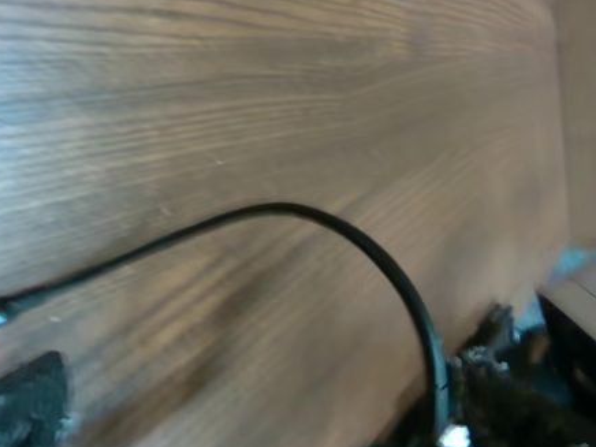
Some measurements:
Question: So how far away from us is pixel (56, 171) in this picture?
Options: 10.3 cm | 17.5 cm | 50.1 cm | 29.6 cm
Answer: 17.5 cm

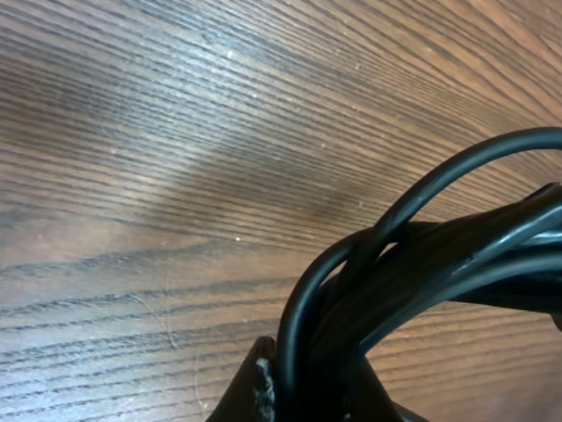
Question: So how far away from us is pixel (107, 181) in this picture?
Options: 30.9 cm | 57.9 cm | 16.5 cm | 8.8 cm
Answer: 16.5 cm

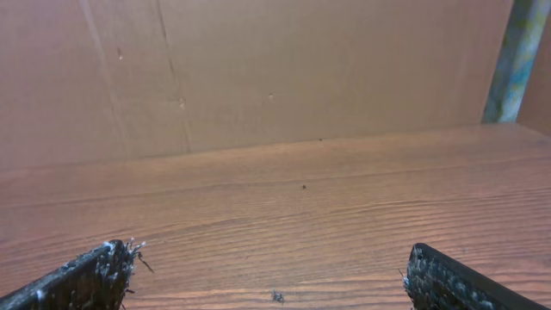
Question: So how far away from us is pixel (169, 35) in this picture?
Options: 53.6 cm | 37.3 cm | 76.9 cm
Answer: 53.6 cm

